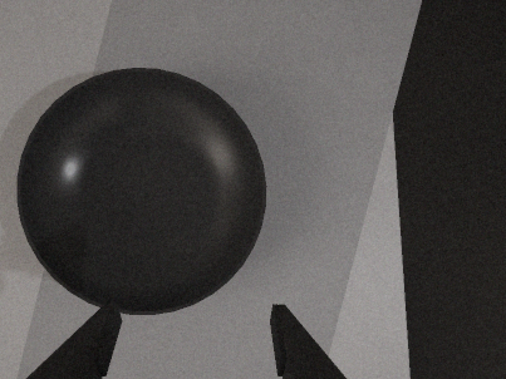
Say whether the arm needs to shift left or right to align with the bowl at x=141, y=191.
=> left
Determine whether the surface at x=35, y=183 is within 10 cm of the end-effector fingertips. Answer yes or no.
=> no
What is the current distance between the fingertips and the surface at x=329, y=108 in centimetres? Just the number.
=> 23.7
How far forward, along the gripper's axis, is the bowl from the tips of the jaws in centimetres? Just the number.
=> 15.5
